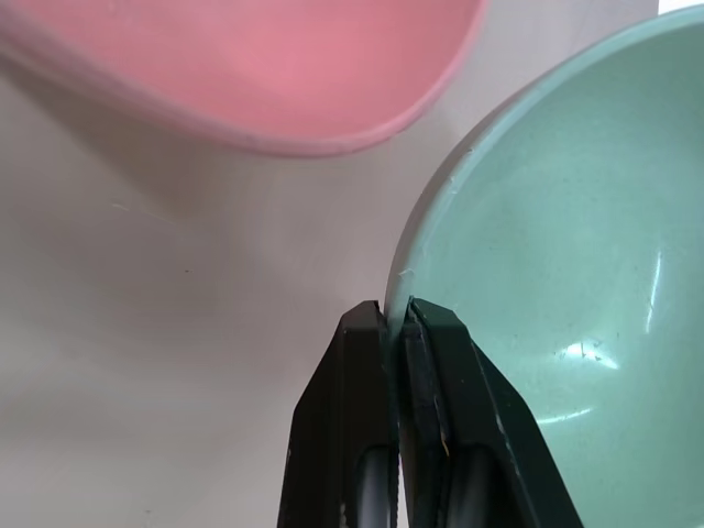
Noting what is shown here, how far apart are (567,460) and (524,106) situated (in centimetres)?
11.9

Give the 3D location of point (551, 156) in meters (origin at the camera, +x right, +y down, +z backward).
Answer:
(0.055, -0.029, -0.117)

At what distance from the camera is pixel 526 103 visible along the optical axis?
7.4 centimetres

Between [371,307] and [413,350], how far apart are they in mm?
14

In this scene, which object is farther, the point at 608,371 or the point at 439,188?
the point at 608,371

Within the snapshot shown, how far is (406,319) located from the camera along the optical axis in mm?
83

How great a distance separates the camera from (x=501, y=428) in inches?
2.41

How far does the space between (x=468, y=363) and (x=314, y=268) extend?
4.19 inches

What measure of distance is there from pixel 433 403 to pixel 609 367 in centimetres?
10.3

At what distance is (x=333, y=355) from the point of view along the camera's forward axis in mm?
73

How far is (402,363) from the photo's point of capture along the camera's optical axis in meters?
0.078

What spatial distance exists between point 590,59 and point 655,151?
0.069 meters

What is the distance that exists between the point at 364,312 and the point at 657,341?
115 millimetres

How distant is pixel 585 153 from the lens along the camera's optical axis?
11.9cm

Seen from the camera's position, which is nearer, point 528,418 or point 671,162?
point 528,418

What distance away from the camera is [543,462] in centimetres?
6.0

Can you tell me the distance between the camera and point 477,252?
0.390 ft

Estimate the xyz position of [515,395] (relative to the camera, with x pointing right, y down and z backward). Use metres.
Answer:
(0.027, 0.021, -0.069)

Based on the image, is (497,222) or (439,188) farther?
(497,222)

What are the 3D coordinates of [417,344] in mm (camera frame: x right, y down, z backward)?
(12, 14, -76)

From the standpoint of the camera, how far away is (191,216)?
13.6 cm
